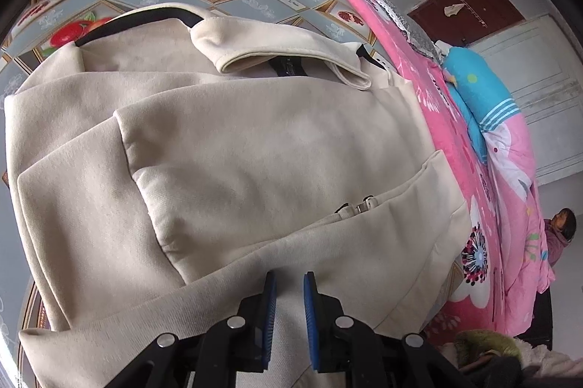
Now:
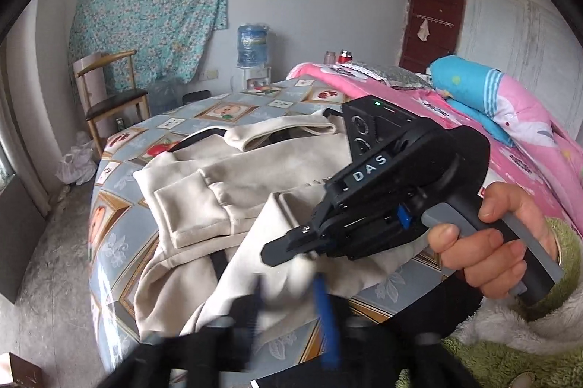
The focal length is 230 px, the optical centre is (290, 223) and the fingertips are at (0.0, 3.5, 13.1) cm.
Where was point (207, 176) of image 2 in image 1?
[133, 137]
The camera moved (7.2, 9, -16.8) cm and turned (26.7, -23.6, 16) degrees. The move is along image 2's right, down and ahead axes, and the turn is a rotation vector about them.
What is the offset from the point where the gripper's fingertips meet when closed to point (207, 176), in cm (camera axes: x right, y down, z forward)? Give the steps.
Match in image 1: (133, 137)
Lens distortion: significant, but it mostly cancels in the depth
Without the rotation = (133, 137) rotated by (-26.7, 23.6, -16) degrees = (248, 279)
Parallax in y = 279 - 176 = 103 px
Pixels from centre = 279 - 223 = 56 px
Depth = (focal length * move down - pixels from centre * move ahead) / parallax = (230 * 9 - 56 * (-16.8)) / 103 = (2070 - (-940.8)) / 103 = 3010.8 / 103 = 29.2 cm
Right of the camera: about -11.2 cm
Down from the camera: about -6.4 cm
Offset = (right, down, depth) - fingertips = (-11.2, -6.4, 29.2) - (0.0, 3.5, 13.1) = (-11.2, -9.9, 16.1) cm
Between the fingers? no
